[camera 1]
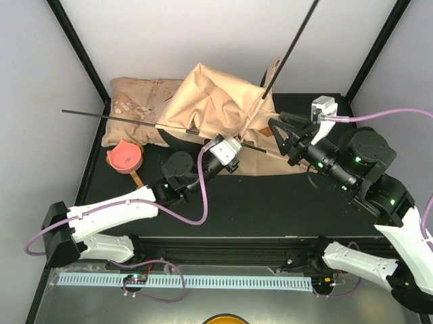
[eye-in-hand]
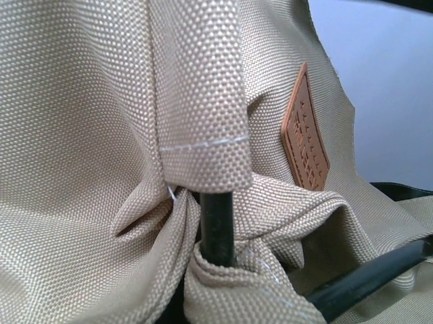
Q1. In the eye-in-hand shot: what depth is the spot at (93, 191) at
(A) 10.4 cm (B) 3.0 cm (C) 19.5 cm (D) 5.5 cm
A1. A

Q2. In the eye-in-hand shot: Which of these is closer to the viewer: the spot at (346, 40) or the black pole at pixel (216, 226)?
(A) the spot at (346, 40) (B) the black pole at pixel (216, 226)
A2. B

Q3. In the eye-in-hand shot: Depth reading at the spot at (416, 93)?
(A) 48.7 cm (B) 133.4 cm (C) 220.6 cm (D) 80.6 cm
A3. A

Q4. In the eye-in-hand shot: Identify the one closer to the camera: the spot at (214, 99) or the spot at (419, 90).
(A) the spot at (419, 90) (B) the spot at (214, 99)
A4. B

